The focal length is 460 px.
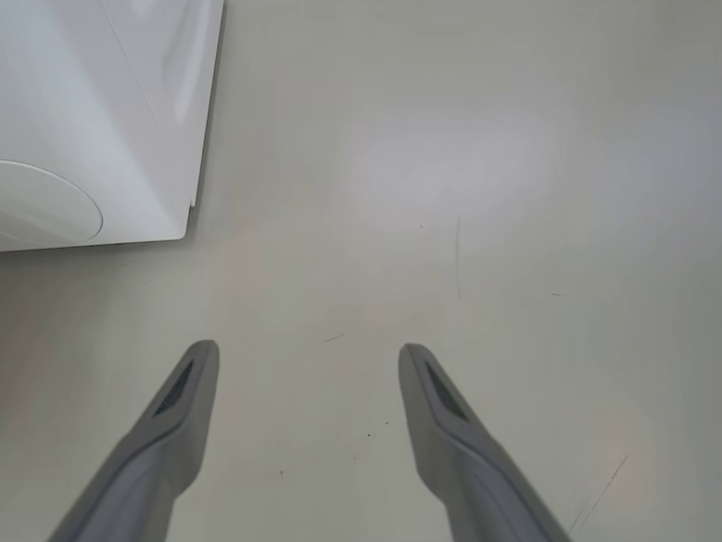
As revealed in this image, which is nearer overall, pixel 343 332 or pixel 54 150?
pixel 54 150

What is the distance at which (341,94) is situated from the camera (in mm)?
467

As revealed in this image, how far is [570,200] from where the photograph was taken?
396 mm

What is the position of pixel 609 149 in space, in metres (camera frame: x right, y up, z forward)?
(0.206, 0.102, 0.421)

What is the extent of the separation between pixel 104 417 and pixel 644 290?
0.397 m

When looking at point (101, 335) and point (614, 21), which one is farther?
point (614, 21)

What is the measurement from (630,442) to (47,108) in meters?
0.400

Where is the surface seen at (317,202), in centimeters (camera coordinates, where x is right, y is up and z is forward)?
(-3.9, 5.9, 39.9)

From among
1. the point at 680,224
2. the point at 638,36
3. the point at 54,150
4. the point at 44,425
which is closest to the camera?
the point at 54,150

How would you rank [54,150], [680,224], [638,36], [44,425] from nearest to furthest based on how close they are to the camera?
[54,150] → [44,425] → [680,224] → [638,36]

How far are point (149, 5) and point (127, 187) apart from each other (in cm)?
13.9

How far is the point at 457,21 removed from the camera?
518 millimetres

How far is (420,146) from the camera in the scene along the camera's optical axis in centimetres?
42.9

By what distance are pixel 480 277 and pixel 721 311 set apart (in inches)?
6.32

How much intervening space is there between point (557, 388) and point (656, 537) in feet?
0.313

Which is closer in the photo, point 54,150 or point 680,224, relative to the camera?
point 54,150

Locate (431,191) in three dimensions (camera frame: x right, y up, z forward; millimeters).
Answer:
(57, 67, 403)

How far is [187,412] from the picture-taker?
72 millimetres

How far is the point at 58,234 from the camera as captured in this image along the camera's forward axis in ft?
1.128

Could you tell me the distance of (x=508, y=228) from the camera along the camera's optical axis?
15.10 inches

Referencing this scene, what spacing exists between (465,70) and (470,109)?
0.057 metres

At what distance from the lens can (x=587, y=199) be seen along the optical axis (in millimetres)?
397

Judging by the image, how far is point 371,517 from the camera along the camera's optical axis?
0.284m
